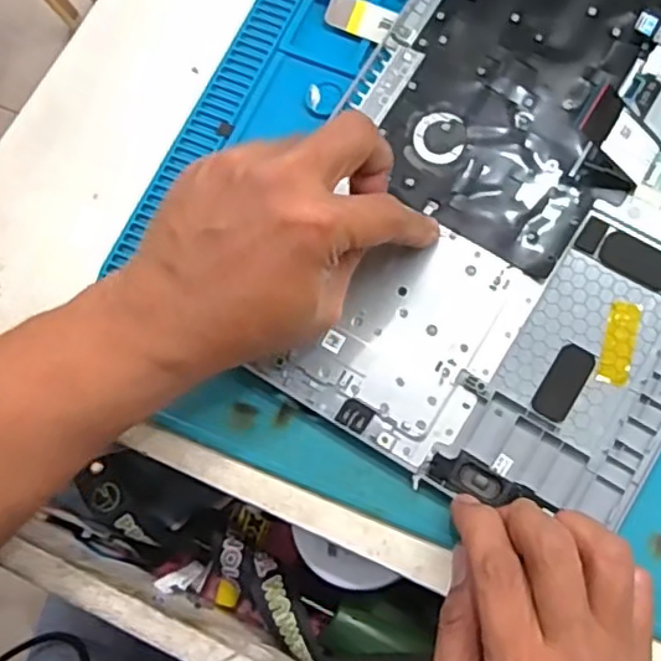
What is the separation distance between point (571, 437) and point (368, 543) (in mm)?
114

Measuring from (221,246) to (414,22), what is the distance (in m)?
0.201

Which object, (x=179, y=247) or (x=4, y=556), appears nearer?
(x=179, y=247)

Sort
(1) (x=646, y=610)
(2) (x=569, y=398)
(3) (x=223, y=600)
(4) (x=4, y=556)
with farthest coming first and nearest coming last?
1. (3) (x=223, y=600)
2. (4) (x=4, y=556)
3. (2) (x=569, y=398)
4. (1) (x=646, y=610)

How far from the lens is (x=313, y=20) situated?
17.76 inches

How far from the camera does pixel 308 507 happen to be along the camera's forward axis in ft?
1.222

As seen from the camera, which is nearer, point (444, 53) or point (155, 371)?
point (155, 371)

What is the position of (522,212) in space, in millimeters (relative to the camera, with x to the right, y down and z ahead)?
(103, -63, 380)

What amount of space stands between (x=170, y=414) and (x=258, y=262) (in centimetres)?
11.7

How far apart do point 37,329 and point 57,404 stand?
3.6 centimetres

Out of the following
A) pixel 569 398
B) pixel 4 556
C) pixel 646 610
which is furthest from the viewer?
pixel 4 556

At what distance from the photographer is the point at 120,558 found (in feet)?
1.547

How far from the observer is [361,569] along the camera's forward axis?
0.403 m

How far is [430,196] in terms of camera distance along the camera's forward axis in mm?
393

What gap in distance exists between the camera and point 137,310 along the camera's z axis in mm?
318

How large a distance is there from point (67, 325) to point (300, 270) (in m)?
0.100

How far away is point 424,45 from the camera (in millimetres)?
413

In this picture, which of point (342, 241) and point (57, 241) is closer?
point (342, 241)

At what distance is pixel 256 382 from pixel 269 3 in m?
0.241

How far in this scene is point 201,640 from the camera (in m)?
0.381

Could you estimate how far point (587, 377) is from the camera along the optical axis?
35.6 centimetres

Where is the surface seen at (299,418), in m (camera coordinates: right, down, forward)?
(-0.015, 0.045, 0.382)

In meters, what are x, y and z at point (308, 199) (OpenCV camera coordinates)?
(-0.009, -0.055, 0.306)
